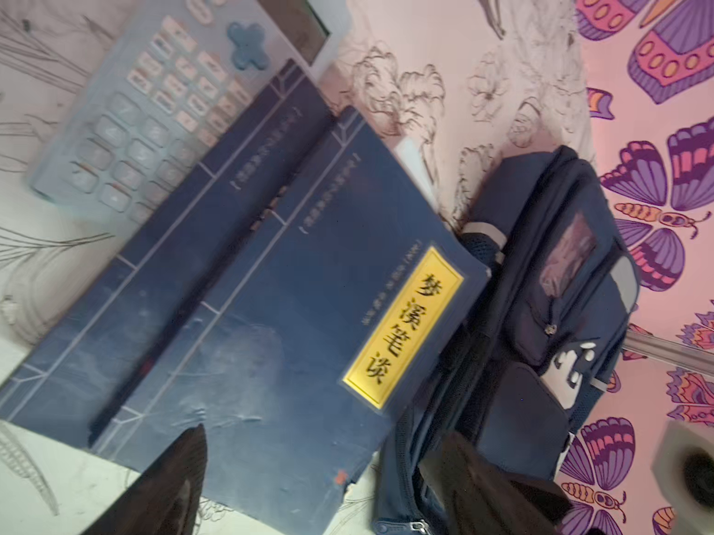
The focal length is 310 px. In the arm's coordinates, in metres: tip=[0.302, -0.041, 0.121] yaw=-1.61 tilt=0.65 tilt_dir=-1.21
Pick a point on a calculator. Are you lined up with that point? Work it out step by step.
Calculator: at (144, 129)
Going straight down, the gripper lands at: (244, 355)
Error right in the image ≈ -0.028 m
Error up in the image ≈ 0.096 m
Image right, in the arm's axes = (cos(yaw), sin(yaw)) = (cos(-1.61), sin(-1.61)) = (-0.039, -0.999)
Image up, in the arm's axes = (-sin(yaw), cos(yaw)) = (0.999, -0.039)
Move = error right × image right + error up × image up = -0.028 × (-0.039, -0.999) + 0.096 × (0.999, -0.039) = (0.097, 0.024) m
Target = tip + move = (0.302, -0.041) + (0.097, 0.024) = (0.399, -0.017) m
Distance to move = √(0.097² + 0.024²) = 0.100 m
Lined up (within 0.02 m)? 0.100 ≥ 0.02, so no
